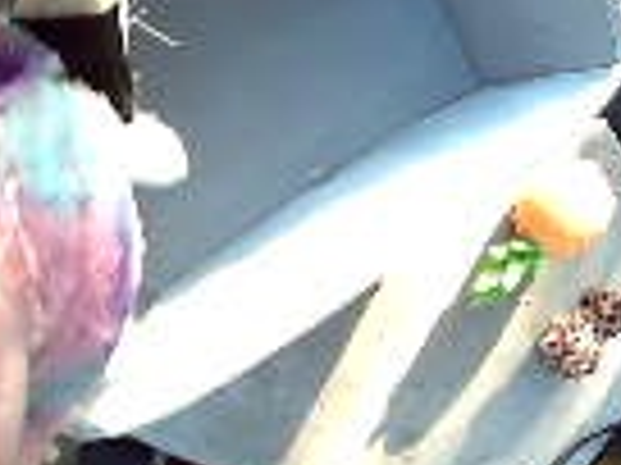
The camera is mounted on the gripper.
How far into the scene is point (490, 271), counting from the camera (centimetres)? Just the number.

28.7

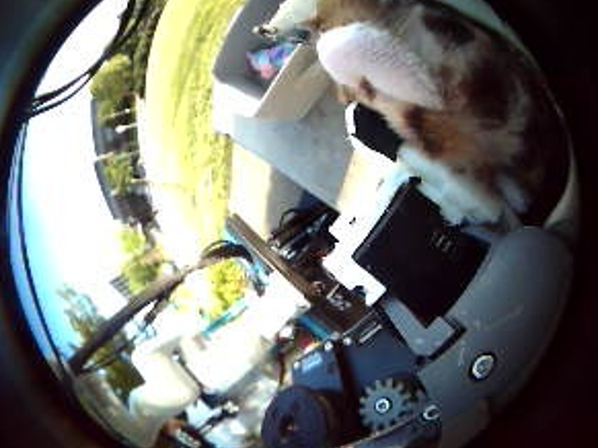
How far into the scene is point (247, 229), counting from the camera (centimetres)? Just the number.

47.7

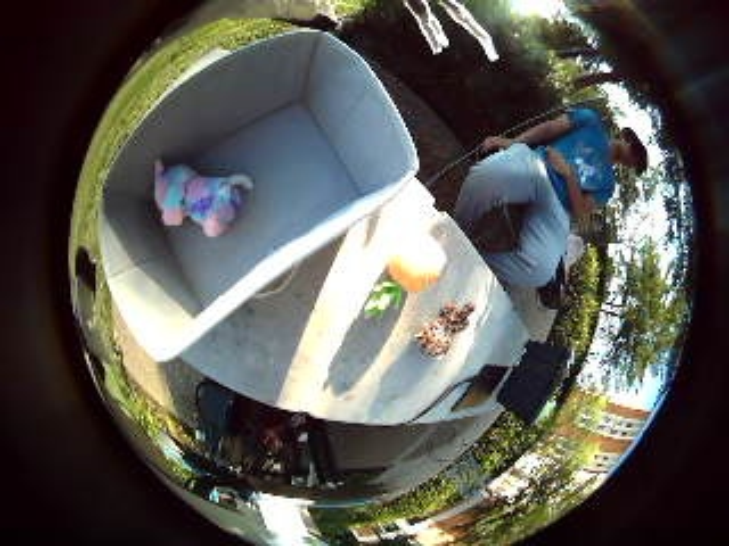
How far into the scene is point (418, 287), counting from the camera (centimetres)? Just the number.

27.2

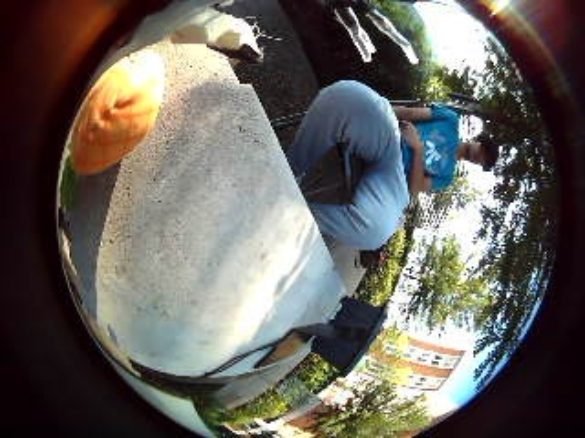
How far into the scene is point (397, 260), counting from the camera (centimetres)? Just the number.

396.8

